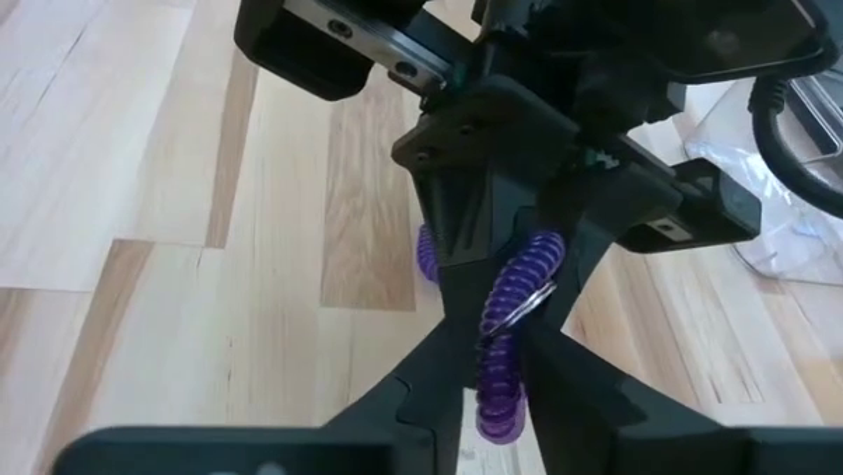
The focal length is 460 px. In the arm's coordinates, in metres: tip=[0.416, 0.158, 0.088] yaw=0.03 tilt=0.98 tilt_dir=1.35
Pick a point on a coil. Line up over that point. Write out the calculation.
Coil: at (506, 334)
Where the gripper would land: (390, 426)
Error right in the image ≈ 0.002 m
Error up in the image ≈ -0.001 m
Image right, in the arm's axes = (cos(yaw), sin(yaw)) = (cos(0.03), sin(0.03)) = (1.000, 0.030)
Image up, in the arm's axes = (-sin(yaw), cos(yaw)) = (-0.030, 1.000)
Move = error right × image right + error up × image up = 0.002 × (1.000, 0.030) + (-0.001) × (-0.030, 1.000) = (0.002, -0.001) m
Target = tip + move = (0.416, 0.158) + (0.002, -0.001) = (0.418, 0.157) m
Length of the move = √(0.002² + (-0.001)²) = 0.002 m
Already lined up (within 0.02 m)? 0.002 < 0.02, so yes
